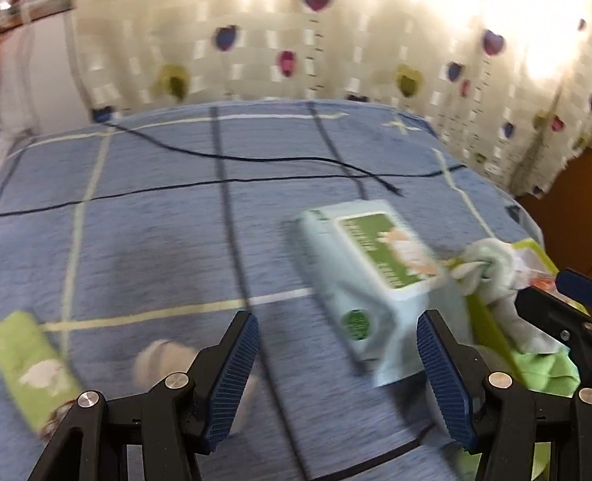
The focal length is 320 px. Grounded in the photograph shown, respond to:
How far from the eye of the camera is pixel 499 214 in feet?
1.322

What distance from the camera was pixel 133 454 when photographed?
6.61 inches

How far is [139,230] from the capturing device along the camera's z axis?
301 millimetres

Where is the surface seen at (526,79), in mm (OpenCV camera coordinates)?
(552, -399, 567)

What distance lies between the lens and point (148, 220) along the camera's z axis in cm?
31.1

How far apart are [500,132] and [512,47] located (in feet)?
0.781

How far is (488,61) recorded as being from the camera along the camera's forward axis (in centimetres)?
58.0

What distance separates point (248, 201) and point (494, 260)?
0.259 m

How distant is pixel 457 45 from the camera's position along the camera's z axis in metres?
0.487

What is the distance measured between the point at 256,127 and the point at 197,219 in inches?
8.04

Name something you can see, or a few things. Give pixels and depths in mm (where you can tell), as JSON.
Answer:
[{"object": "heart-patterned curtain", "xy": [336, 8], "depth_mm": 444}, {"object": "blue checked bedspread", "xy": [153, 234], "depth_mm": 301}, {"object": "small green tissue pack", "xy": [33, 364]}, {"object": "beige roll", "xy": [163, 358], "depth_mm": 184}]

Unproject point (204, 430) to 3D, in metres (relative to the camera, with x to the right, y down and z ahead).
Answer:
(-0.024, 0.046, 0.068)

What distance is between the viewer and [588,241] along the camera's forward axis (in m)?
0.712

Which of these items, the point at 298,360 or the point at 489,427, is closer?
the point at 489,427

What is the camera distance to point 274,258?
30.3cm

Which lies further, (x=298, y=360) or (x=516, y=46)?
(x=516, y=46)

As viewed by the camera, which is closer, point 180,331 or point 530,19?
point 180,331

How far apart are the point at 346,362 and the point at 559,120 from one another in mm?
924
